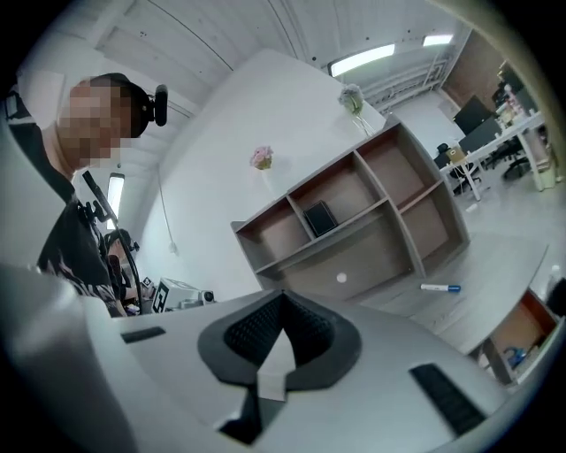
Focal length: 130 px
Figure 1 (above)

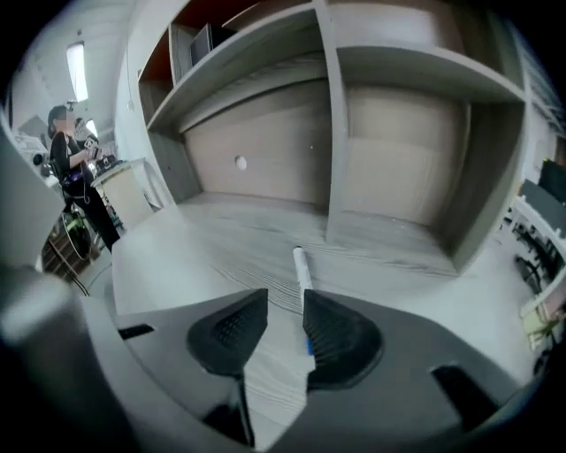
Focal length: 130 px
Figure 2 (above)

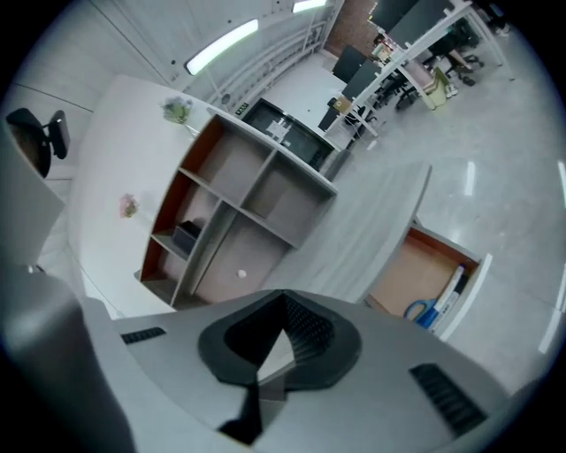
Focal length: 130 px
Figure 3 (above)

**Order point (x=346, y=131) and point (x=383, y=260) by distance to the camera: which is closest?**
Depth-wise, of point (x=346, y=131) and point (x=383, y=260), the nearer is point (x=383, y=260).

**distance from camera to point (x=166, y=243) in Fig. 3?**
Point (x=166, y=243) in Fig. 3 appears at a camera distance of 17.3 inches.

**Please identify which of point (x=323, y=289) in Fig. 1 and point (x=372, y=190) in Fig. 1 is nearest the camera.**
Looking at point (x=323, y=289) in Fig. 1 and point (x=372, y=190) in Fig. 1, the camera sits closer to point (x=372, y=190) in Fig. 1.

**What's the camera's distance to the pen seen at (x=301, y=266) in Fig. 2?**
The pen seen at (x=301, y=266) in Fig. 2 appears at a camera distance of 6.6 inches.

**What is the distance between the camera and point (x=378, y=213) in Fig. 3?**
Relative to the camera, point (x=378, y=213) in Fig. 3 sits at a depth of 9.1 inches.

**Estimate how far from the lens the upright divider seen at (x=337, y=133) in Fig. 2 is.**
The distance between the lens and the upright divider seen at (x=337, y=133) in Fig. 2 is 4.1 inches.

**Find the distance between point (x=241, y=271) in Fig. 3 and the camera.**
Along the camera's viewing axis, point (x=241, y=271) in Fig. 3 is 24.2 inches out.

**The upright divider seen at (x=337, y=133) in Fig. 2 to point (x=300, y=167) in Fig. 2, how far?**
The segment joining the upright divider seen at (x=337, y=133) in Fig. 2 and point (x=300, y=167) in Fig. 2 has a length of 6.9 inches.

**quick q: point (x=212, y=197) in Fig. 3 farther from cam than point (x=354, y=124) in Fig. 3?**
No.

